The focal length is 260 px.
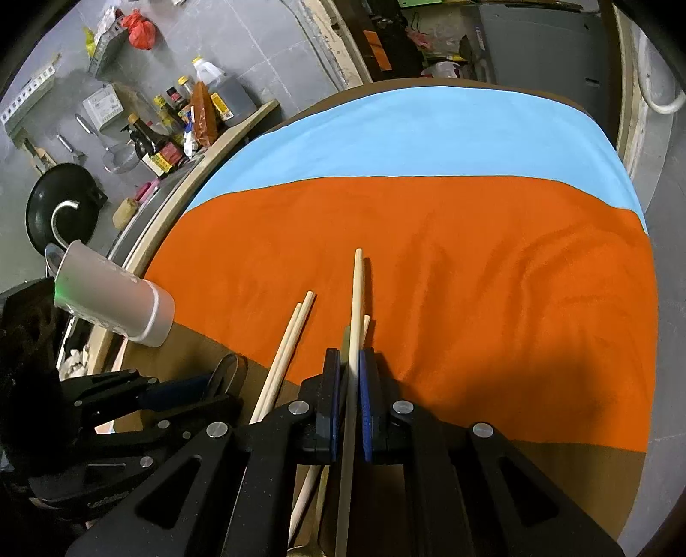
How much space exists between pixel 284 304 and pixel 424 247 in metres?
0.091

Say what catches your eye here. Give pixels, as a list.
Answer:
- white holder (116, 306)

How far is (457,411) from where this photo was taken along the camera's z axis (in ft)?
0.320

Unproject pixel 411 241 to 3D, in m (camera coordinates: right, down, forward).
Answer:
(0.038, -0.027, 0.146)

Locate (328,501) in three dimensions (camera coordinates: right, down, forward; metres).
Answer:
(-0.008, 0.098, 0.093)

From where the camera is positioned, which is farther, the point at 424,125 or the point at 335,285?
the point at 424,125

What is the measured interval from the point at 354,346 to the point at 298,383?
0.129ft

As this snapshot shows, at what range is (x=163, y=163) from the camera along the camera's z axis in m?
0.609

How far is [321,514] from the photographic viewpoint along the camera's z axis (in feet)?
0.291

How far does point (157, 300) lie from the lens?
0.208m

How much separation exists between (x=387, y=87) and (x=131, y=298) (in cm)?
36.4

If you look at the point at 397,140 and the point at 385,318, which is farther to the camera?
the point at 397,140

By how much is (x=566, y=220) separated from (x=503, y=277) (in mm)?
62

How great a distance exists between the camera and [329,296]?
5.96 inches

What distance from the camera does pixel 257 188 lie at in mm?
248

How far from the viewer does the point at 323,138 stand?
242mm

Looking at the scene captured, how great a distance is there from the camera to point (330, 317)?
0.473 ft

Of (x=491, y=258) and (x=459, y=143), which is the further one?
(x=459, y=143)
